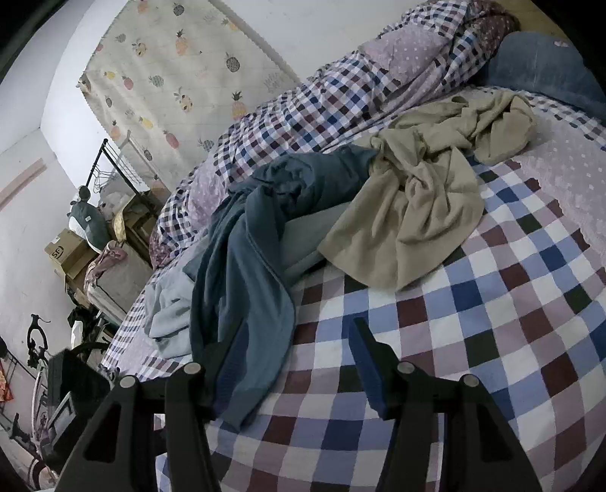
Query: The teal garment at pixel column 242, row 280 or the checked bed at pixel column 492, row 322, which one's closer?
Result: The checked bed.
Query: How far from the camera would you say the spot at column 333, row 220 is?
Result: 265 mm.
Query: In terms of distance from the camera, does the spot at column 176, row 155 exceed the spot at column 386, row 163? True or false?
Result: True.
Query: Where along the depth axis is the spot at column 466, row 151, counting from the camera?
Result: 248 mm.
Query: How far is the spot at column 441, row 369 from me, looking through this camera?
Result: 125 mm.
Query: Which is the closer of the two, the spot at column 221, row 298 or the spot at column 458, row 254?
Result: The spot at column 458, row 254.
